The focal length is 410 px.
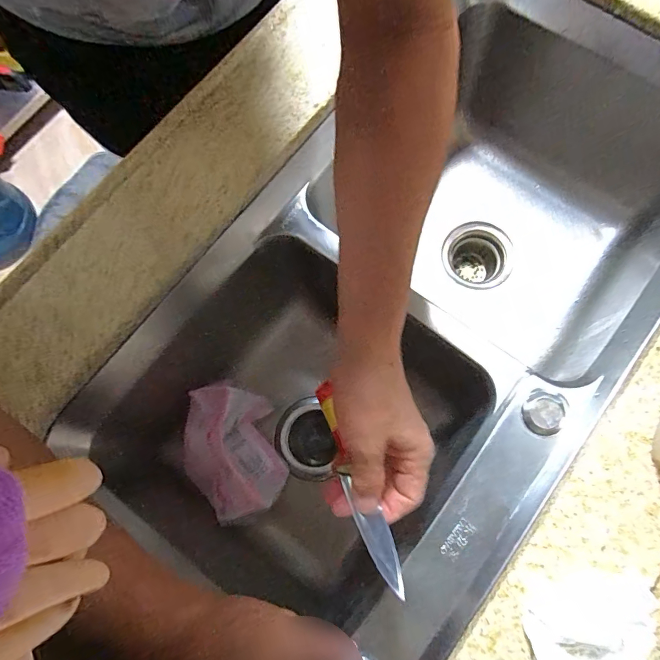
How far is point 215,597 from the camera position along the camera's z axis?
0.914 ft

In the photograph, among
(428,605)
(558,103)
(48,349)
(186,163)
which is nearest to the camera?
(428,605)

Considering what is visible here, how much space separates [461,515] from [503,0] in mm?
575

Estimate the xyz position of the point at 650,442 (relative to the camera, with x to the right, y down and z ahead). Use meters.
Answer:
(0.263, 0.093, 0.297)

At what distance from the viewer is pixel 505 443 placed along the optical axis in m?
0.34

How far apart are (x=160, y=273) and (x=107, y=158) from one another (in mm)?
1263

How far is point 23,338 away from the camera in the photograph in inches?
15.12

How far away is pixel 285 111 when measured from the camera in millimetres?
439

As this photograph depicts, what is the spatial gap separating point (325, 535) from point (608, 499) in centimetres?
30.6

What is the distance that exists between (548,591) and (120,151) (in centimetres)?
81.3

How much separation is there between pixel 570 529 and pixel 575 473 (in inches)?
1.74

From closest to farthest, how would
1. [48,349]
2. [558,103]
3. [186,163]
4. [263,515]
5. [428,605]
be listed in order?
1. [428,605]
2. [48,349]
3. [186,163]
4. [263,515]
5. [558,103]

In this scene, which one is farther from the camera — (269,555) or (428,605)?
(269,555)

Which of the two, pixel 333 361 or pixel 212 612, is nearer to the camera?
pixel 212 612

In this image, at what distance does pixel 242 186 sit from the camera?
0.41 m

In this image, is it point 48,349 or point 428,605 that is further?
point 48,349

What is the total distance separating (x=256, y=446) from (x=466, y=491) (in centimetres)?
26.3

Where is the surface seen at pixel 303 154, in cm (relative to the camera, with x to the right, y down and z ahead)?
(-2.4, -18.0, 46.5)

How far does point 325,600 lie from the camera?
1.350 feet

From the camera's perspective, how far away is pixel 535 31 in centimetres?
50.5

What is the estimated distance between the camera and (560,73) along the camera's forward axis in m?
0.51

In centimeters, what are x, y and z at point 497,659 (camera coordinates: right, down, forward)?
(12.4, 24.6, 26.1)

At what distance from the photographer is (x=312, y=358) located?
1.769ft
